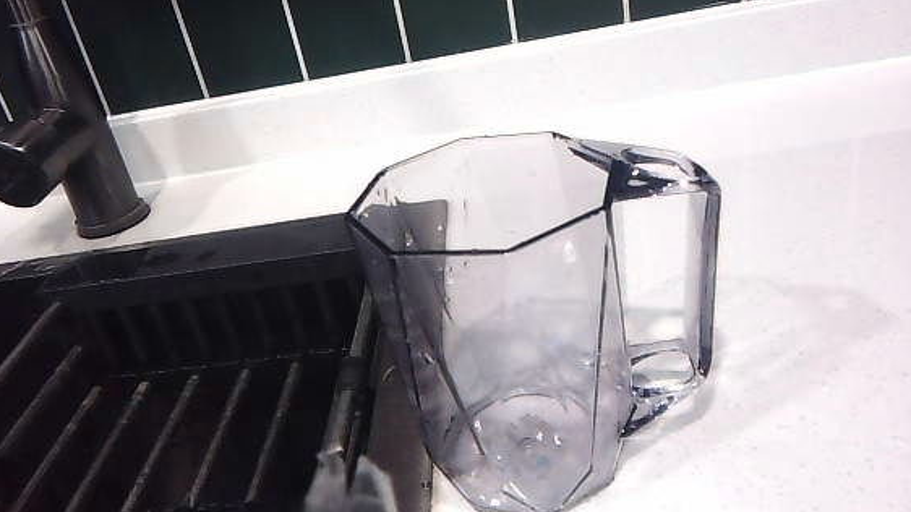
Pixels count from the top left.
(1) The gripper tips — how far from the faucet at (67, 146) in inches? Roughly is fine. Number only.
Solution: 16
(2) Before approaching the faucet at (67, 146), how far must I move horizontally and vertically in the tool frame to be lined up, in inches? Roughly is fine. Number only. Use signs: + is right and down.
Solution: -8, 5
